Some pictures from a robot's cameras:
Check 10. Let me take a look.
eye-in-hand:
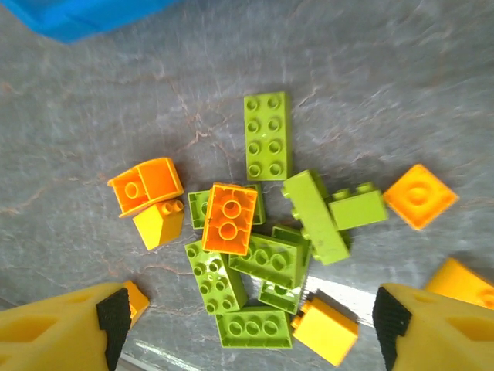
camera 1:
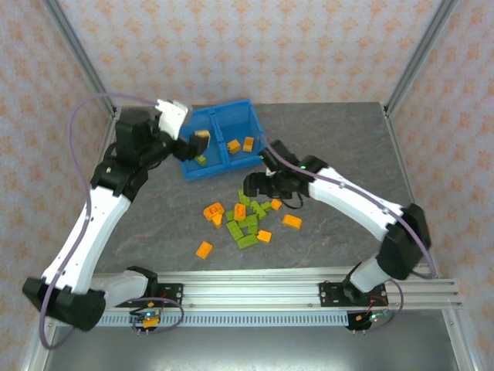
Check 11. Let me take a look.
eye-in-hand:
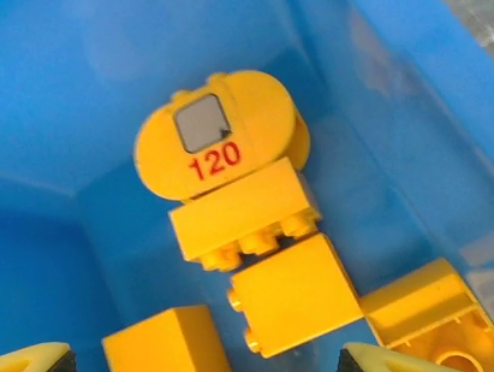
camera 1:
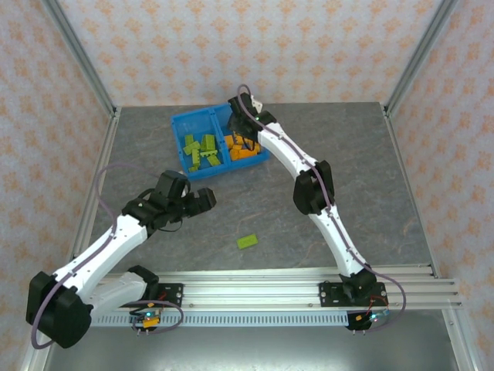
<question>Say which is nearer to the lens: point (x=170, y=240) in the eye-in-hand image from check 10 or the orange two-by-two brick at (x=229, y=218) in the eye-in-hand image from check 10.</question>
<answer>orange two-by-two brick at (x=229, y=218) in the eye-in-hand image from check 10</answer>
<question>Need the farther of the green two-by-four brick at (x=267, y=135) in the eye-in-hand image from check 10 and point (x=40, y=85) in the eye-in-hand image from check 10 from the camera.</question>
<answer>point (x=40, y=85) in the eye-in-hand image from check 10</answer>
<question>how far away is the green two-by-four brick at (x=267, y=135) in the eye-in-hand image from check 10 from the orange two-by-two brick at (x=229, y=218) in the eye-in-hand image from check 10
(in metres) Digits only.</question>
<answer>0.067</answer>
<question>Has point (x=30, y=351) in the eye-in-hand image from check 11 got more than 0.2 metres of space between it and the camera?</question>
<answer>Nope</answer>
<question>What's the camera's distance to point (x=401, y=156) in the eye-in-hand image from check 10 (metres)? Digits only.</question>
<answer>0.208</answer>
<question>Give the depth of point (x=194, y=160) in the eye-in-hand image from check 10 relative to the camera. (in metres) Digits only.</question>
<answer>0.269</answer>
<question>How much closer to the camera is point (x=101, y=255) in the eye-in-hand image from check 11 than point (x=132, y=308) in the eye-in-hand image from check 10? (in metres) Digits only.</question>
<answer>0.071</answer>
